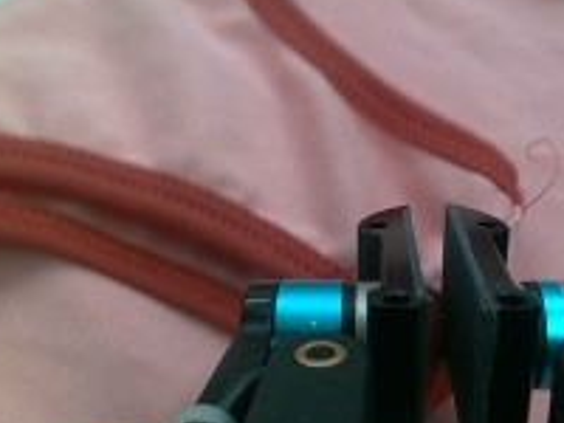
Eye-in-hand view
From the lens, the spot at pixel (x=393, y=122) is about 14.9 cm away.
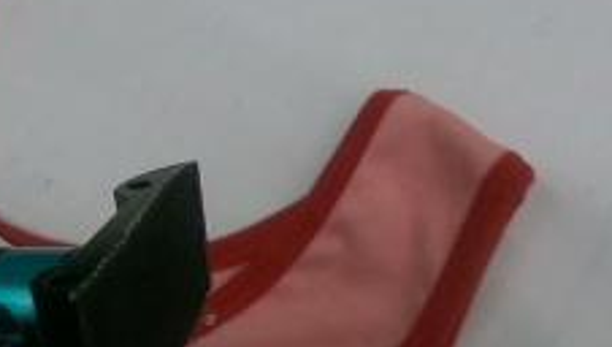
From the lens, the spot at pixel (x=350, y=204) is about 15.5 cm away.
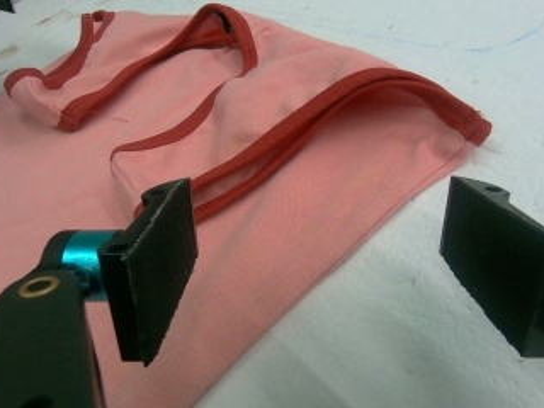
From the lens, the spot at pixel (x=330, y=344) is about 11.4 cm away.
